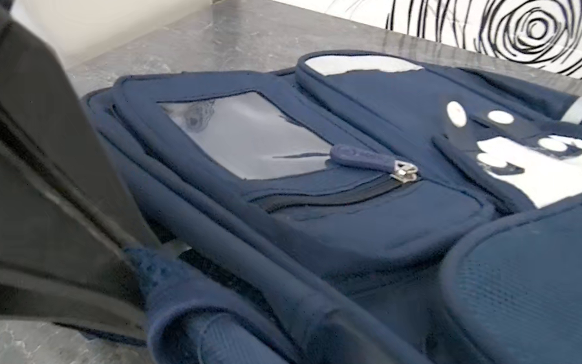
Operator: Estimate the camera's range to point x=97, y=228.
Robot: 8.9 cm
Operator: Which of point x=260, y=21 or point x=296, y=140 is the shorter distance from the camera?
Robot: Point x=296, y=140
Operator: Point x=299, y=325 and point x=54, y=173: which one is nearer to the camera?
Robot: Point x=54, y=173
Operator: Identify the one closer to the camera: point x=290, y=22 or point x=232, y=326.
Robot: Point x=232, y=326
Operator: how far is point x=296, y=140 from point x=290, y=22 in real life
Robot: 40.0 cm
Operator: Please give distance of point x=260, y=21 from point x=97, y=228.
Robot: 57.3 cm
Operator: How far off is point x=232, y=326 from point x=299, y=325?
Robot: 1.9 cm
